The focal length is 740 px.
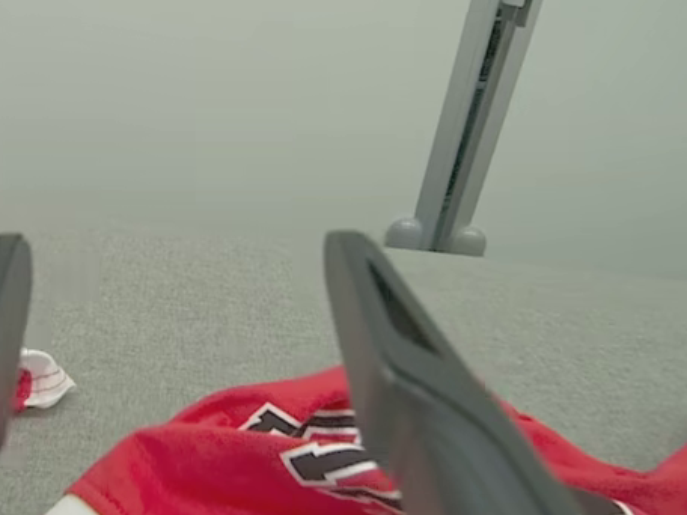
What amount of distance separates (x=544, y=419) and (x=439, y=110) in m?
0.499

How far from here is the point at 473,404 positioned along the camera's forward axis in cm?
7.7

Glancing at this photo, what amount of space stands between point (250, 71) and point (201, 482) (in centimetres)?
59.7

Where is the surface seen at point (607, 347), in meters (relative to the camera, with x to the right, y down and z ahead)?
(0.137, 0.047, 0.430)

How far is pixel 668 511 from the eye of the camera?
0.274 metres

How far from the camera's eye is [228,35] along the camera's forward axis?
723 millimetres

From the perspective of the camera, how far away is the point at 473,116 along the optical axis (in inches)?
32.23

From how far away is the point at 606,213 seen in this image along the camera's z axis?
883 millimetres

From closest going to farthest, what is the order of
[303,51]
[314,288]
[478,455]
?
[478,455], [314,288], [303,51]

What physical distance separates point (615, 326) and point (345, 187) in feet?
1.361

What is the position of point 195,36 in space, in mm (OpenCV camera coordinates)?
(-147, -222, 717)

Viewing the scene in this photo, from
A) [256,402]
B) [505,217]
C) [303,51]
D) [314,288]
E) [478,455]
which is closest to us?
[478,455]

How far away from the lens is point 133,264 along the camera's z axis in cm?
41.8

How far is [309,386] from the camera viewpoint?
0.257 m

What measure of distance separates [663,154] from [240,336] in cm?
64.1

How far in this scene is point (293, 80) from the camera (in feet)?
2.482

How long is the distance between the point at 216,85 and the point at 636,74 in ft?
1.406

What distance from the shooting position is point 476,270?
50.1 centimetres

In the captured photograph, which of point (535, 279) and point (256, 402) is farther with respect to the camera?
point (535, 279)

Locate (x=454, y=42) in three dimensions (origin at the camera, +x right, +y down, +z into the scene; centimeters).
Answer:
(10.9, -21.8, 76.5)

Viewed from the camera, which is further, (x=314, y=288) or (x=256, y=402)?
(x=314, y=288)

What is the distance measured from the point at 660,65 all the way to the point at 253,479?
735 millimetres

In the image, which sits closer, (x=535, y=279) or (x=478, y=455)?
(x=478, y=455)
